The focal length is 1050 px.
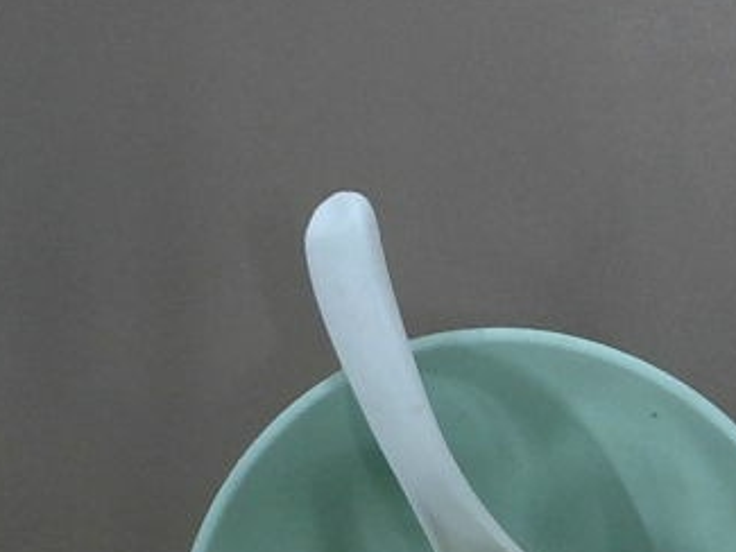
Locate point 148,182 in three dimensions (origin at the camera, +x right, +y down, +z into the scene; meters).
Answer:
(-0.065, -0.028, 0.311)

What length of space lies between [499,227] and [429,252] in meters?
0.021

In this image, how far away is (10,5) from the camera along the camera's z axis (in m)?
0.339

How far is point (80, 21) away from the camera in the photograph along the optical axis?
333 millimetres

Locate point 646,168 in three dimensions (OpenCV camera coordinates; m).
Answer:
(0.077, -0.030, 0.289)

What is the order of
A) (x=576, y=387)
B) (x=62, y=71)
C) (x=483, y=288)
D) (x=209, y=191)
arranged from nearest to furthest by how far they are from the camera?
(x=576, y=387) < (x=483, y=288) < (x=209, y=191) < (x=62, y=71)

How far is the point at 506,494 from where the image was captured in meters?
0.255

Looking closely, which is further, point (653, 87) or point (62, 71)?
point (62, 71)

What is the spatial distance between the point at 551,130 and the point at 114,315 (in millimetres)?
135

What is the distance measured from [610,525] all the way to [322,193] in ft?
0.402

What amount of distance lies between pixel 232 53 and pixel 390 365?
142 millimetres

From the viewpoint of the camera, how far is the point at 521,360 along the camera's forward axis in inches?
8.99

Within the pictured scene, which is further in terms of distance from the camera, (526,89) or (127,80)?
(127,80)

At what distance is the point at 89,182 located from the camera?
0.314 meters

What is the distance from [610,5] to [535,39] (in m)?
0.024

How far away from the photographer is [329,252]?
8.33 inches

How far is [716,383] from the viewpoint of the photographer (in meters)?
0.268

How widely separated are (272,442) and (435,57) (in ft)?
0.451

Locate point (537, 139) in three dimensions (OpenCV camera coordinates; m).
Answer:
(0.048, -0.039, 0.297)

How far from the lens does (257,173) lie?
1.007 feet

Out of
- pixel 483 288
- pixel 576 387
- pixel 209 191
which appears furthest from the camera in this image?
pixel 209 191

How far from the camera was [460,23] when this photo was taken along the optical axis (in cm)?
31.2

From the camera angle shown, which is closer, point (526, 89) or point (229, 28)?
point (526, 89)
